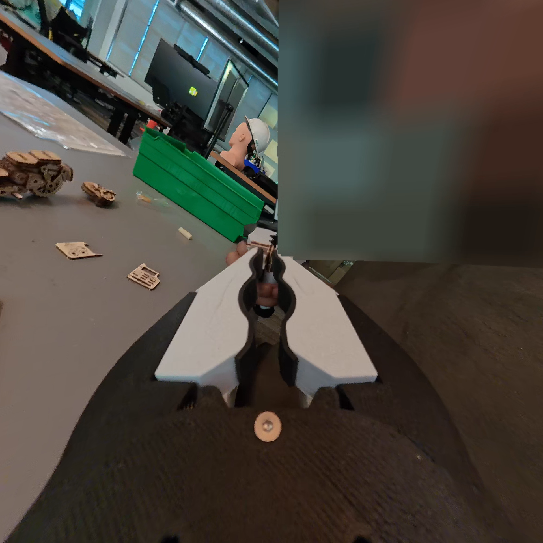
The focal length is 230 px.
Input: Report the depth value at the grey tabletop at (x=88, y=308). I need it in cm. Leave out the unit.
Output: 18.6
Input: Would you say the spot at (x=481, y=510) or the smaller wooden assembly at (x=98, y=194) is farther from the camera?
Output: smaller wooden assembly at (x=98, y=194)
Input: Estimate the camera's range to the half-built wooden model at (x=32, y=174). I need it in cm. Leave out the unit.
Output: 22.8
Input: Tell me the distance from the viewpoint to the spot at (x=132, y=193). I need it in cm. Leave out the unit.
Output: 41.8
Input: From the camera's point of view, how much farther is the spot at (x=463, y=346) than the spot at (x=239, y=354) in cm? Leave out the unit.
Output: 8.9
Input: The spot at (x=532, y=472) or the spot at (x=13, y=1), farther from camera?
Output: spot at (x=13, y=1)
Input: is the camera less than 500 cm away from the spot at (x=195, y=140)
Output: Yes.
